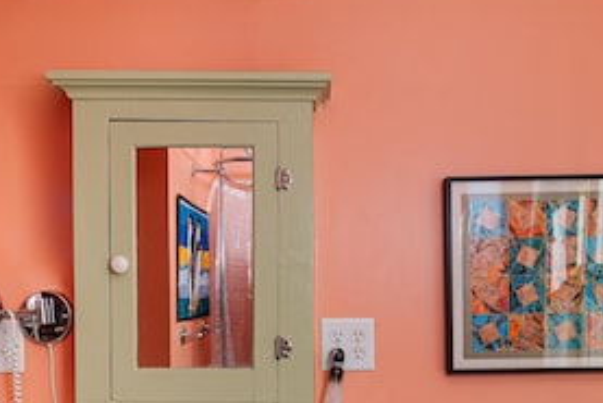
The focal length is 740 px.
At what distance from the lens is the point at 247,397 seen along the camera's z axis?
147 cm

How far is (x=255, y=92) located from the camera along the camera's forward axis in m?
1.52

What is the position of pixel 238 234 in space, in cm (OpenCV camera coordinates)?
(-13, 7, 151)

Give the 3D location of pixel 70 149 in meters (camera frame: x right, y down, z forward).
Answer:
(-0.49, -0.11, 1.56)

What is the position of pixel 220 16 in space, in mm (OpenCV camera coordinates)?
(-174, -384, 1604)

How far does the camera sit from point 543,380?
1.55m

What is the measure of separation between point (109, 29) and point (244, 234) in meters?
0.52

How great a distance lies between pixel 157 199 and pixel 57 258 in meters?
0.26

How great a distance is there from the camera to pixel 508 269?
5.10 ft

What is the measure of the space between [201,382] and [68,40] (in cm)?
77

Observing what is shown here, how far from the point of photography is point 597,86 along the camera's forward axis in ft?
5.34

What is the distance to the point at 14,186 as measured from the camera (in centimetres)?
154

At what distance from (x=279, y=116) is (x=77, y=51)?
0.46m

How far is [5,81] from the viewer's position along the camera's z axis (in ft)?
5.13

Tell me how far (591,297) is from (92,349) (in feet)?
3.41

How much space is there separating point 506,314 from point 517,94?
0.46m

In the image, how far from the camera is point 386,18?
5.33ft

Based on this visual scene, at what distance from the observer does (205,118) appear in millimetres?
1515
